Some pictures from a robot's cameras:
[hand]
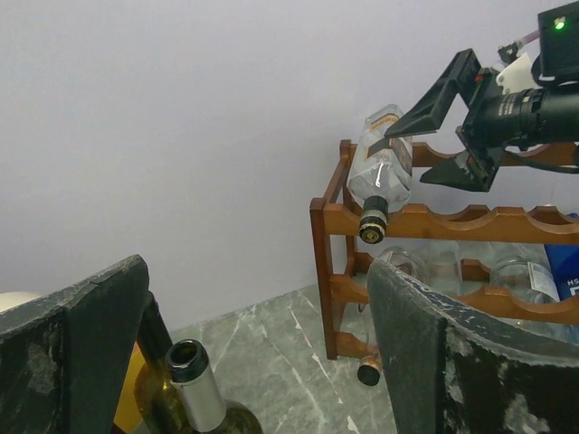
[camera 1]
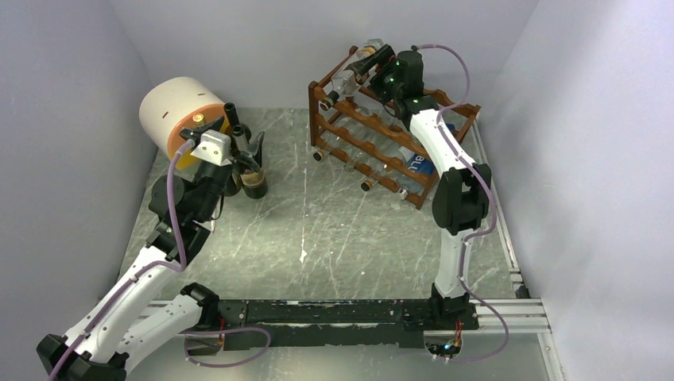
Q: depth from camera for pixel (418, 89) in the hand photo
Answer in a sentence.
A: The picture puts pixel (418, 89) in the hand photo at a depth of 674 mm.
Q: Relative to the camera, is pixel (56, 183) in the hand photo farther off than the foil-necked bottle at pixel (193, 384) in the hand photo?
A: Yep
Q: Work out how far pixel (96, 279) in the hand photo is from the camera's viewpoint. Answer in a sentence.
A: Looking through the camera, pixel (96, 279) in the hand photo is about 111 mm away.
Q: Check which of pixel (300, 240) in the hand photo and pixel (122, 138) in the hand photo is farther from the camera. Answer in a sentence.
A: From the camera's viewpoint, the farther of pixel (300, 240) in the hand photo and pixel (122, 138) in the hand photo is pixel (300, 240) in the hand photo.
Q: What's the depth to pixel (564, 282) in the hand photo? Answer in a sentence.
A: Relative to the camera, pixel (564, 282) in the hand photo sits at a depth of 593 mm.
